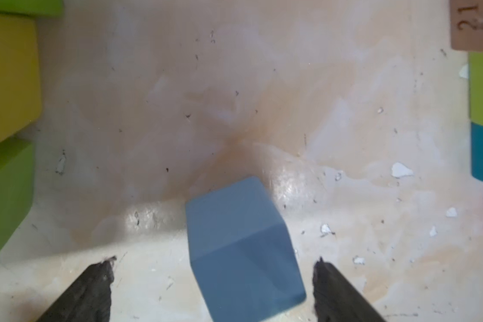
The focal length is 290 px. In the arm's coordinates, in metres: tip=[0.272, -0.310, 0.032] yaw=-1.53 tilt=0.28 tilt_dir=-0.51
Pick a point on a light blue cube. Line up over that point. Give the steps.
Light blue cube: at (242, 254)
Where the gripper would land: (206, 281)
Offset right in the picture ≈ 0.010 m
Offset up in the picture ≈ 0.016 m
Picture right, in the arm's axes = (cos(yaw), sin(yaw)) = (cos(-1.53), sin(-1.53)) = (0.041, -0.999)
Picture up, in the arm's axes = (-sin(yaw), cos(yaw)) = (0.999, 0.041)
Move = offset right × picture right + offset up × picture up = 0.010 × (0.041, -0.999) + 0.016 × (0.999, 0.041) = (0.016, -0.009) m
Goal = tip + move = (0.272, -0.310) + (0.016, -0.009) = (0.288, -0.319) m
Length of the move = √(0.016² + (-0.009)²) = 0.018 m
Lined up before moving (within 0.02 m)? 0.018 < 0.02, so yes
